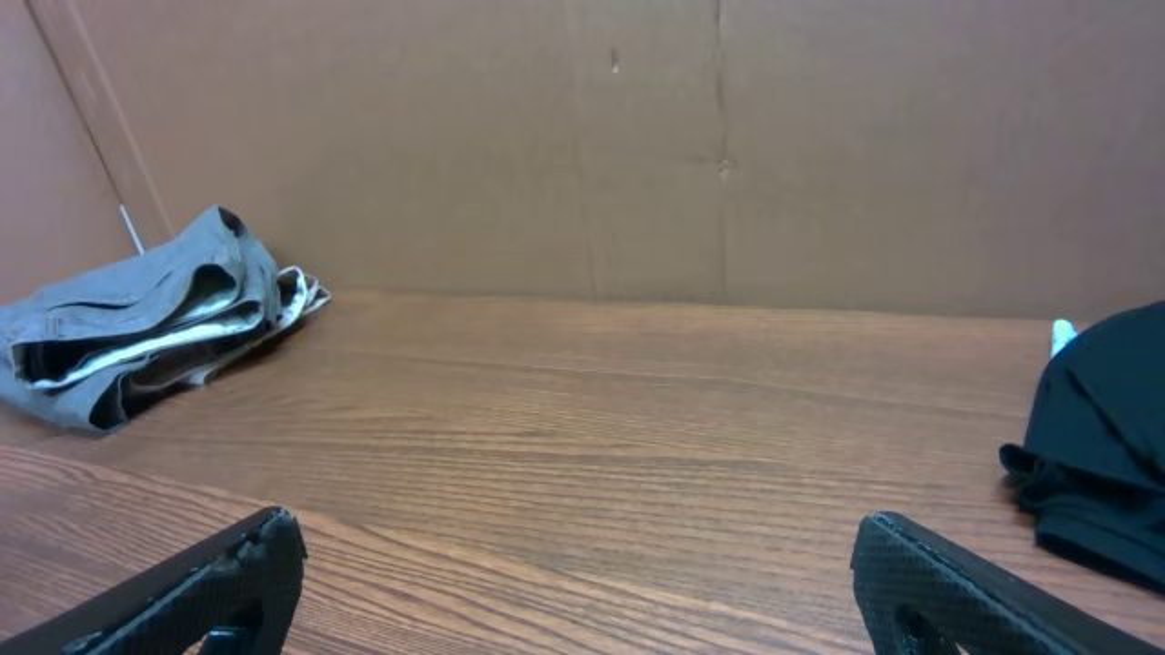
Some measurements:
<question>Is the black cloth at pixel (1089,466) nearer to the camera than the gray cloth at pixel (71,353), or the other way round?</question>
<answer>the black cloth</answer>
